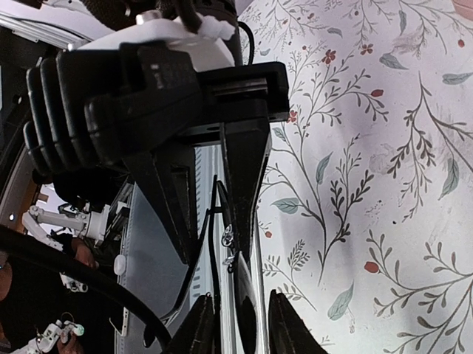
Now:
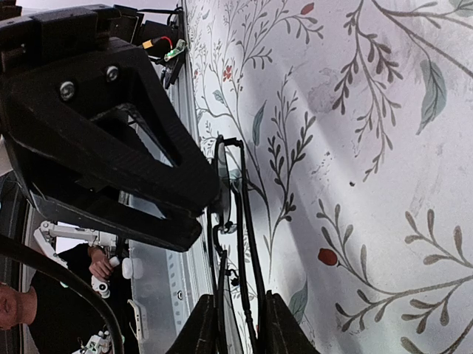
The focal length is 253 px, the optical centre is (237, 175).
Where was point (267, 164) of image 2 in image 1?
[328, 199]
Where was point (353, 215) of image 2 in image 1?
[393, 241]
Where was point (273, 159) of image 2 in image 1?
[334, 197]
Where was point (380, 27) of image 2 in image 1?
[428, 128]
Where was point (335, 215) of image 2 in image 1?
[380, 241]
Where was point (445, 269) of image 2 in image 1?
[445, 275]
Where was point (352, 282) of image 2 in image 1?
[387, 283]
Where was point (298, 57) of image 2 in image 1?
[365, 128]
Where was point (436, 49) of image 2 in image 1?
[458, 153]
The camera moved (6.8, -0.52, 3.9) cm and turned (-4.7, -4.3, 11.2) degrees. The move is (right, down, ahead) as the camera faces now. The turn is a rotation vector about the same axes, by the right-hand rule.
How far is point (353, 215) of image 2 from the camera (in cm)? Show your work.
Match in image 1: (393, 241)
Lens distortion: too large to triangulate
Depth by eye ≈ 9.0 cm
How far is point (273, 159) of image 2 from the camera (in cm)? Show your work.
Match in image 1: (334, 197)
Lens distortion: too large to triangulate
Depth by eye ≈ 13.8 cm
